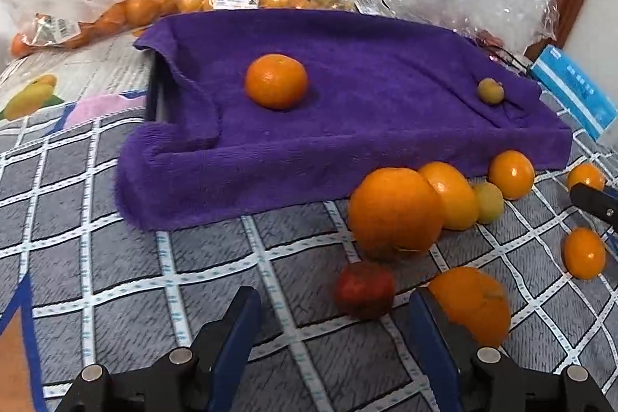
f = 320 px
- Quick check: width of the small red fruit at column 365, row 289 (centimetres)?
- 2.3 cm
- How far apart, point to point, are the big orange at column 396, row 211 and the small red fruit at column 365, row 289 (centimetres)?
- 3.4 cm
